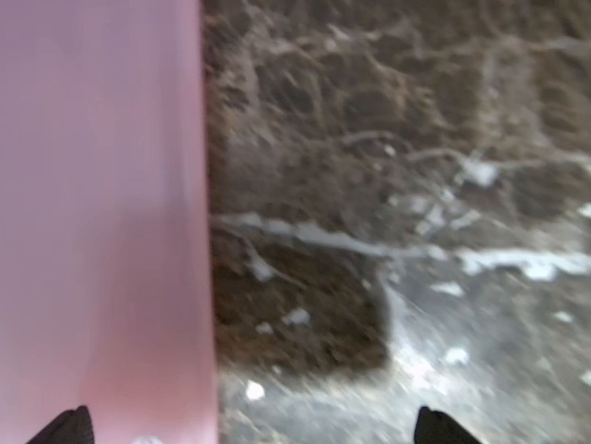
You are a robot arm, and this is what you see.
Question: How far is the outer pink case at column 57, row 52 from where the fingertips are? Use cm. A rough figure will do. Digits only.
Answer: 12

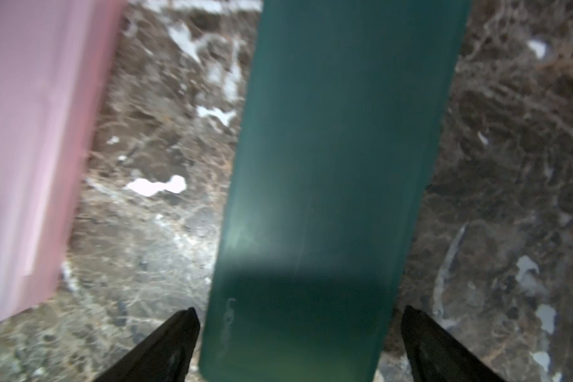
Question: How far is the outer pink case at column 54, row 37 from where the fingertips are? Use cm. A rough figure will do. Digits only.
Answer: 15

